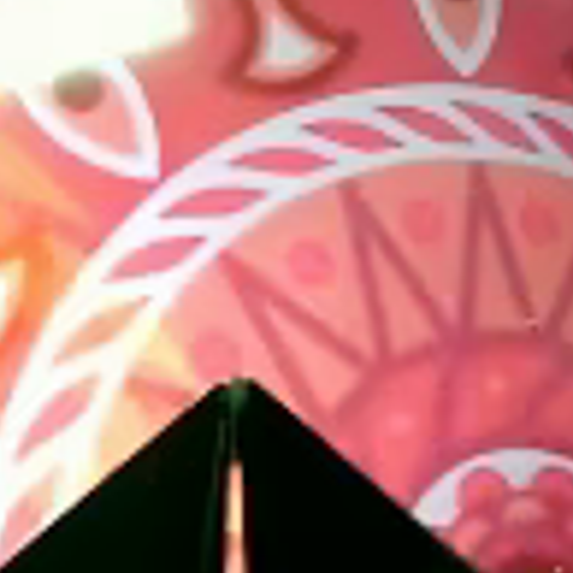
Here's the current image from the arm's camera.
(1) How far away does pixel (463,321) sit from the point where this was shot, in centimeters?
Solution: 54.3 cm from the camera.
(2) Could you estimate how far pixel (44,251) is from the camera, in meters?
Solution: The camera is 0.484 m from pixel (44,251).
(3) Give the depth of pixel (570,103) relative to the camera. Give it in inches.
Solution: The camera is 23.2 in from pixel (570,103).
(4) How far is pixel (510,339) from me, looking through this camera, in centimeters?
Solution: Estimated at 55.0 cm.
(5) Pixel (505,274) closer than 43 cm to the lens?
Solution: Nope
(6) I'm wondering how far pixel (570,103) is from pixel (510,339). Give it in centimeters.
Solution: Just about 10.7 cm.
